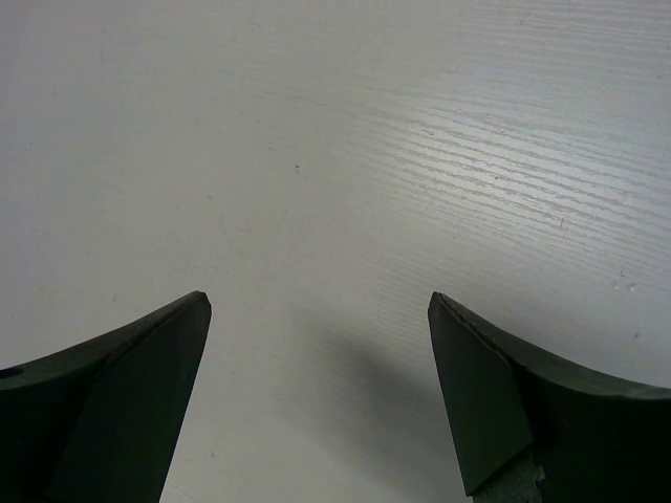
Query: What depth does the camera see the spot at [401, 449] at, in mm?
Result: 229mm
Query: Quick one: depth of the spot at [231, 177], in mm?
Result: 275mm
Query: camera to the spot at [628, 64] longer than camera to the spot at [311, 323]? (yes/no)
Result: no
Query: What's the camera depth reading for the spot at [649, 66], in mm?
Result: 181mm
